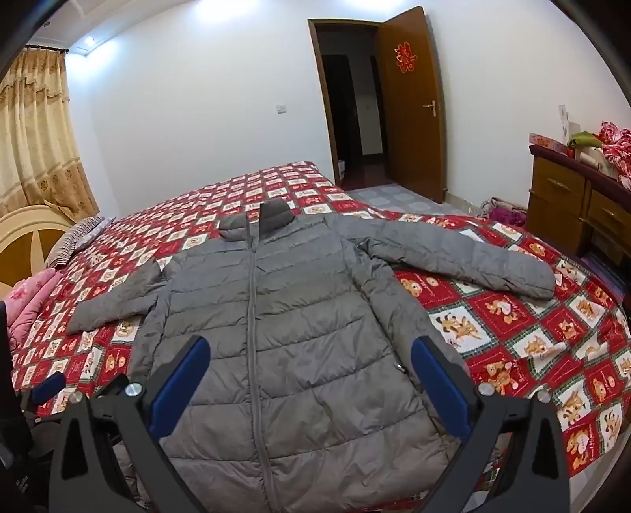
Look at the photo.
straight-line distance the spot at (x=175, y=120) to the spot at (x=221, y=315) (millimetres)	2221
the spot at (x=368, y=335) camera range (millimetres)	258
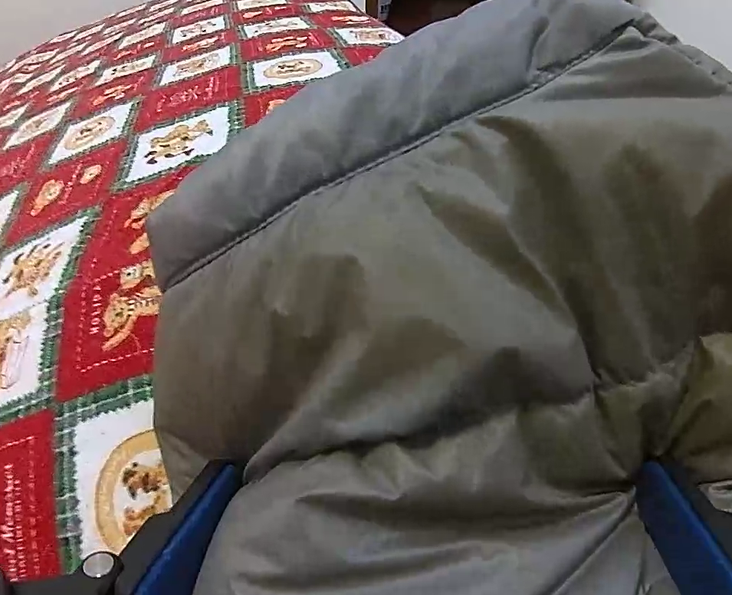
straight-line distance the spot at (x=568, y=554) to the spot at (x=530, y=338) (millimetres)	45
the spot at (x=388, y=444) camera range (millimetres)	86
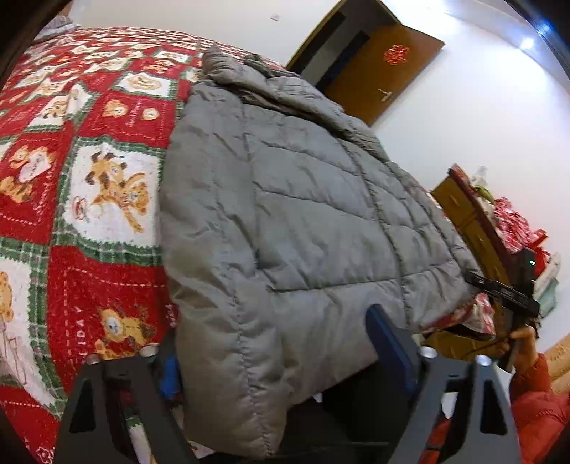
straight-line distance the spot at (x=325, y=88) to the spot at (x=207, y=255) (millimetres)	3029
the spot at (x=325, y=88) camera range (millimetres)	2265
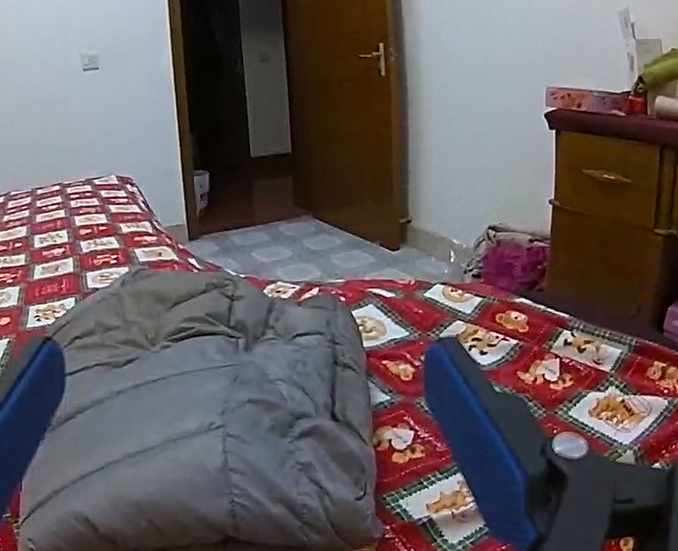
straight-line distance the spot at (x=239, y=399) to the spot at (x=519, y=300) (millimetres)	400
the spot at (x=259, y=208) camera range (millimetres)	3338
